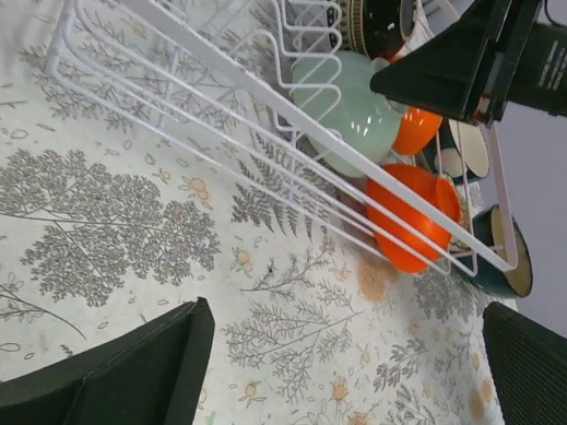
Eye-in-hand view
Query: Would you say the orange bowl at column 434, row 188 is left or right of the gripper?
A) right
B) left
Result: A) right
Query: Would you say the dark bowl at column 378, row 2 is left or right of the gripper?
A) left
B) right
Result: B) right
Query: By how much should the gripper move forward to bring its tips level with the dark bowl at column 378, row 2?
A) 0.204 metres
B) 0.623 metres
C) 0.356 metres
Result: C) 0.356 metres
